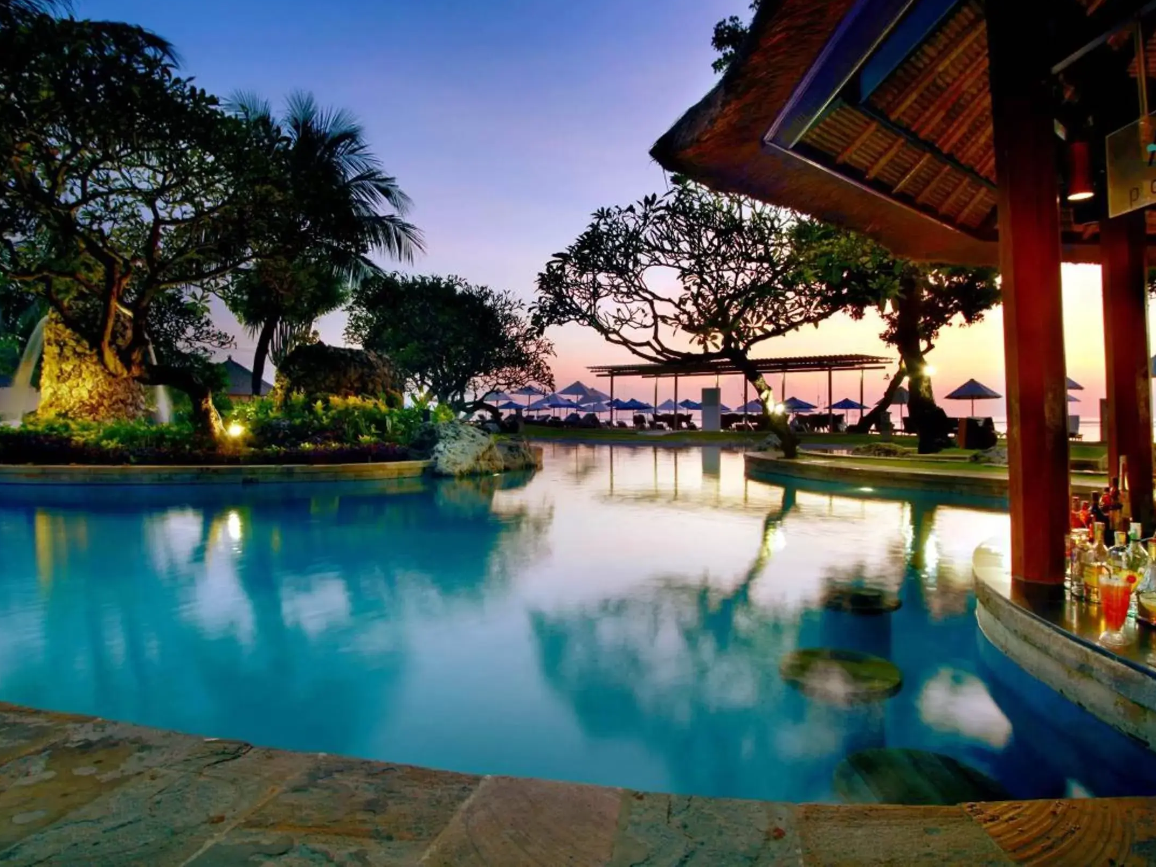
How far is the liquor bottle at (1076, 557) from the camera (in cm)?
337.7
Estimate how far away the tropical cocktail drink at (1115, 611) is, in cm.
281.8
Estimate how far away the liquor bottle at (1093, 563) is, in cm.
320.3
